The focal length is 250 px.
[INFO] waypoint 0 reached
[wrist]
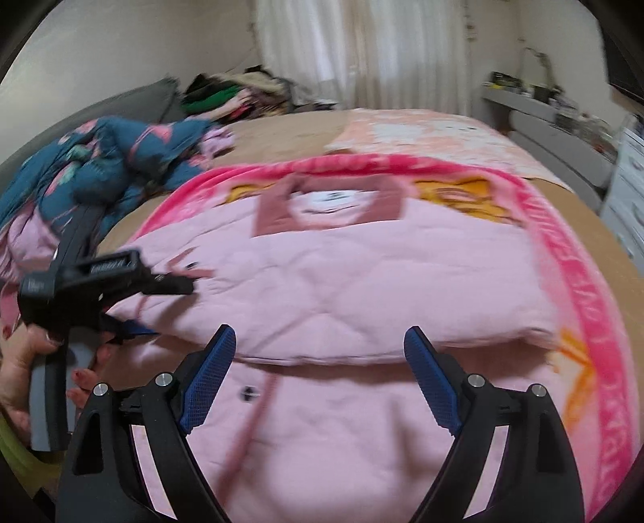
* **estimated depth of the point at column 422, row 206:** 13.2 in
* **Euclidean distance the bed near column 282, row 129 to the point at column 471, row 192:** 38.0 in
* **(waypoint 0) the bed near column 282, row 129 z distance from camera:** 41.9 in
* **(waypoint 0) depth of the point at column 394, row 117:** 41.2 in
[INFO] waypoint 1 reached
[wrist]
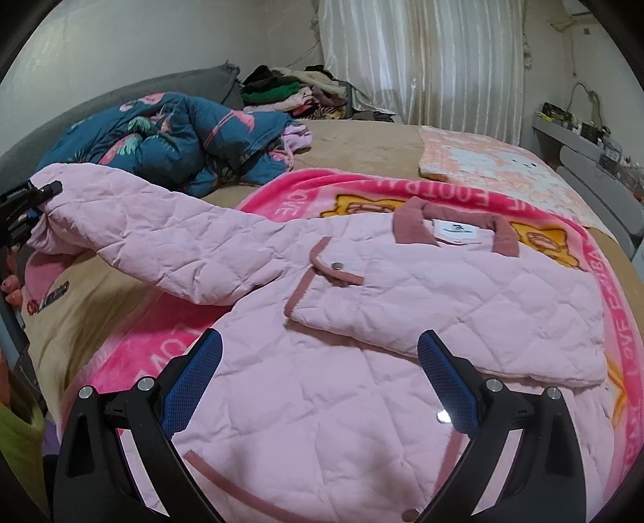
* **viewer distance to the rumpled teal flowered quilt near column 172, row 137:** 22.5 in
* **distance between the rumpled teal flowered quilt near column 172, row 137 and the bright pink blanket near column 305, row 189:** 17.8 in
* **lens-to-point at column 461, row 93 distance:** 67.5 in
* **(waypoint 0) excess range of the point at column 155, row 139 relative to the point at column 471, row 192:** 7.4 in
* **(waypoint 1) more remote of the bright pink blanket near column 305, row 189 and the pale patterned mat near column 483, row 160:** The pale patterned mat
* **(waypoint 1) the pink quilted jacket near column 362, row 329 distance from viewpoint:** 9.2 in
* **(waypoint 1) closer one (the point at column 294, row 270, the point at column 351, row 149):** The point at column 294, row 270
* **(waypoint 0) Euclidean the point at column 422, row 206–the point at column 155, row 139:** 31.5 in
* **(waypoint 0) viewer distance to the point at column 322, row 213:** 14.7 in
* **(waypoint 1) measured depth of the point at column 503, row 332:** 7.6 in
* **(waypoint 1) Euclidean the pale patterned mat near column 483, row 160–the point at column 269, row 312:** 39.3 in
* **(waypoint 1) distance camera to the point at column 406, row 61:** 66.0 in
